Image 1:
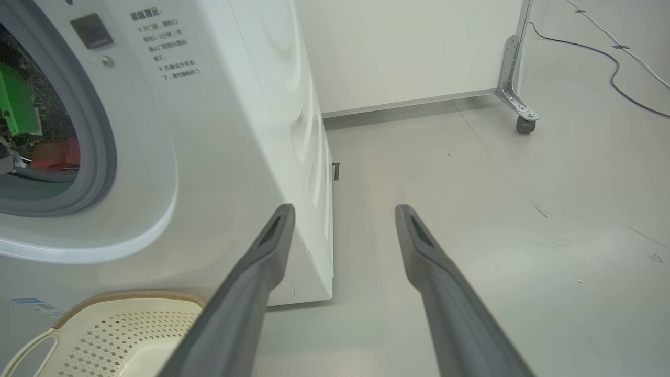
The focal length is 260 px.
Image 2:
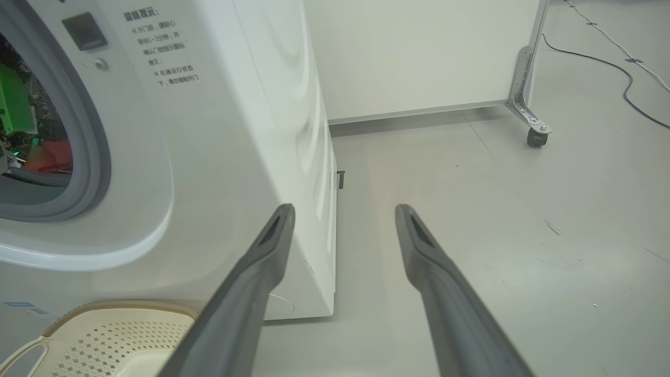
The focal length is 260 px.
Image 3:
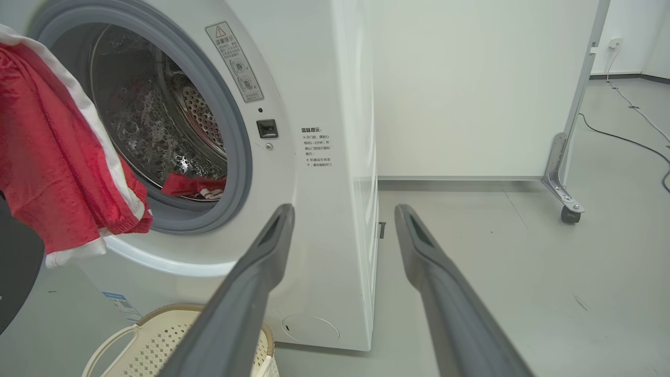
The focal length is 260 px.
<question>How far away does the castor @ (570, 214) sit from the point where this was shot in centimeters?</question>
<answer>69.9</answer>
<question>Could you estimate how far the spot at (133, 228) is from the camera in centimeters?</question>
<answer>25.0</answer>
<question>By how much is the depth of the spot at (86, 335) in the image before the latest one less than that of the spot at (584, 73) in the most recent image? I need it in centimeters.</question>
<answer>27.6</answer>
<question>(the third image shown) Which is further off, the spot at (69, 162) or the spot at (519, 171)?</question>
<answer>spot at (519, 171)</answer>
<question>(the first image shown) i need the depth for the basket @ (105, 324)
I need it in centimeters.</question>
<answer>39.3</answer>
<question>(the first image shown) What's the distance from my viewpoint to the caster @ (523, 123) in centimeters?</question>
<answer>68.4</answer>
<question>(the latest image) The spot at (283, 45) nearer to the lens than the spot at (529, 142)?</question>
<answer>yes</answer>
